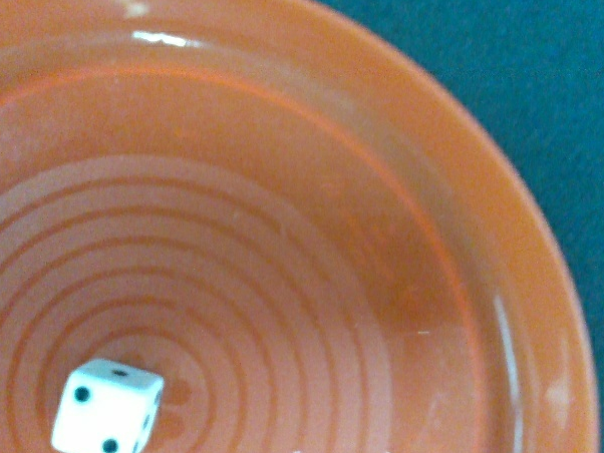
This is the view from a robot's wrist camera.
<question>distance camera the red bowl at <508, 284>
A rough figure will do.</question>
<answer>The camera is separated from the red bowl at <508, 284> by 13 cm.</answer>
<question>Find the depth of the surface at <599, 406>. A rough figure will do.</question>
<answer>Relative to the camera, the surface at <599, 406> sits at a depth of 14 cm.</answer>
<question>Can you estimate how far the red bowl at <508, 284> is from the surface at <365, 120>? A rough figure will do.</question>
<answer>The surface at <365, 120> and the red bowl at <508, 284> sit about 5 cm from each other.</answer>
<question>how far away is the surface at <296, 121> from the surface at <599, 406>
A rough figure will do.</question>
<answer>The distance of the surface at <599, 406> from the surface at <296, 121> is about 9 cm.</answer>
